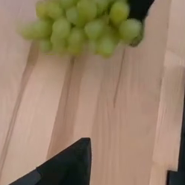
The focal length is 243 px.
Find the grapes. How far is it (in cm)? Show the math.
Location: (82, 24)
Opposite edges: (36, 17), (140, 21)
Size in the image = √((140 − 36)² + (21 − 17)²) = 104 px
True size ≈ 11.6 cm
Distance = focal length × true size / size in the image = 243 × 11.6 / 104 = 27.1 cm
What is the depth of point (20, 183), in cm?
6.5
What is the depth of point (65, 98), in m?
0.296
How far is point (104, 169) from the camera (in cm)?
30.2
